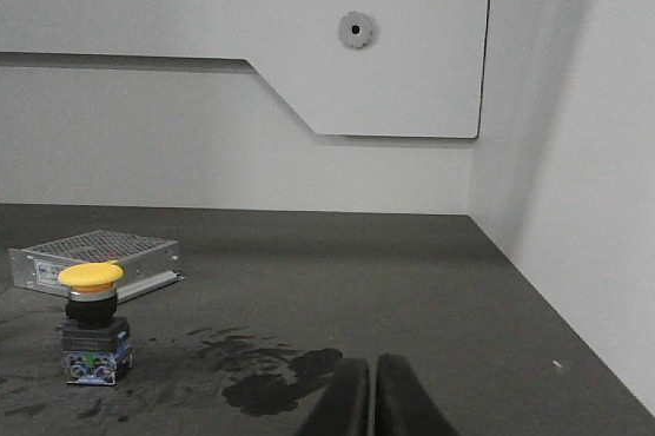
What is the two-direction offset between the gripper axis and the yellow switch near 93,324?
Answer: 7.0 inches to the left, then 4.3 inches down
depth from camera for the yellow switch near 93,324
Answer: around 15.1 inches
